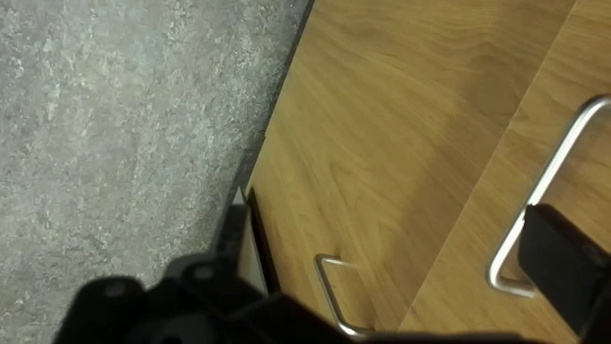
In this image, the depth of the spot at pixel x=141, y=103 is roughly 95.7 centimetres.
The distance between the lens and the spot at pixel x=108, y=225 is 105.7 centimetres.
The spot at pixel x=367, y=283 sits 47.5 centimetres from the camera.
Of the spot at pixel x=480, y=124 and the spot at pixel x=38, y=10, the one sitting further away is the spot at pixel x=38, y=10.
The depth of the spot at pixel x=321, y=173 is 65.3 centimetres.
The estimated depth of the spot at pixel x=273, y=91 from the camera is 101.9 centimetres.
